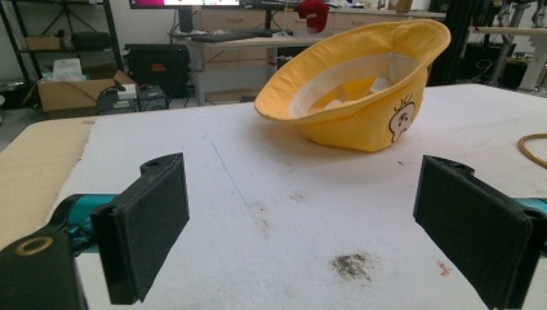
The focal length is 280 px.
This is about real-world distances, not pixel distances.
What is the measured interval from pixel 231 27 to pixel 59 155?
234.1 cm

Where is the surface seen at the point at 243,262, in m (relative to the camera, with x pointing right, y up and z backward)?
(-0.019, -0.066, -0.170)

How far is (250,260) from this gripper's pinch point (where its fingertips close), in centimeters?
8.5

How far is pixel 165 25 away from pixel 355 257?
3063mm

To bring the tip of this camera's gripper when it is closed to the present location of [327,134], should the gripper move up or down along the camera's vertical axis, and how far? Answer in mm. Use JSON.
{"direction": "up", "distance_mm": 29}

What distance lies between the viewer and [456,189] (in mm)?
78

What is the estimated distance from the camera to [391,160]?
0.974ft

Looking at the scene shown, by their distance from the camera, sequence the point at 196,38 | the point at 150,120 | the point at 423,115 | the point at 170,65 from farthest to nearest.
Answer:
the point at 170,65, the point at 196,38, the point at 423,115, the point at 150,120

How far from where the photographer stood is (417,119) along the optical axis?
1.374ft

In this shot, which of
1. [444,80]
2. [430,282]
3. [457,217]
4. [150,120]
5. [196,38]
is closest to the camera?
[457,217]

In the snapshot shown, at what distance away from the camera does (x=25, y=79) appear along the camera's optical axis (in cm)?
231.0

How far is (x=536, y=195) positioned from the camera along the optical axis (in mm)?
244

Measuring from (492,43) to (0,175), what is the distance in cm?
411.7

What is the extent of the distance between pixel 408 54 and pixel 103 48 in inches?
108.72

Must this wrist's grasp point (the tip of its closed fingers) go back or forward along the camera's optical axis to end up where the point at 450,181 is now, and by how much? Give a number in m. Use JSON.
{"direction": "back", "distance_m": 0.033}

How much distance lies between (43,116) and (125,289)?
8.682 ft

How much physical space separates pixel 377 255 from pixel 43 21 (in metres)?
3.280

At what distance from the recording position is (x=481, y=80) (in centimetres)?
323.3

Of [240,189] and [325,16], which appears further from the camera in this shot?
[325,16]

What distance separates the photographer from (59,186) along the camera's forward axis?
269 mm

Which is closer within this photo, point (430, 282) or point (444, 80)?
point (430, 282)

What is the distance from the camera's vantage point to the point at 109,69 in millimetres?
2361

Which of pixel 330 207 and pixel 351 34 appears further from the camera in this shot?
pixel 351 34

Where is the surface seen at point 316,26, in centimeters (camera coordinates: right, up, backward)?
(26.1, 77.9, -169.1)

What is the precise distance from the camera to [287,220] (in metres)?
0.206

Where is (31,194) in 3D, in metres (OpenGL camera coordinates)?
(-0.223, -0.036, -0.256)

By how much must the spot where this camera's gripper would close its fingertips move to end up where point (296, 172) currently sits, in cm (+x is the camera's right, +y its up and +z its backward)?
(1.2, -0.9, -15.6)
